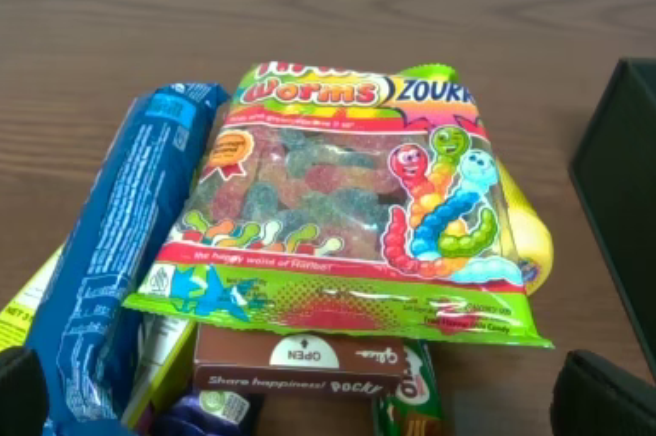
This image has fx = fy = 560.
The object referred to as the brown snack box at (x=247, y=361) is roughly 7 centimetres long.
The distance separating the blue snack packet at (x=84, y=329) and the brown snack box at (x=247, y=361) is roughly 6 centimetres.
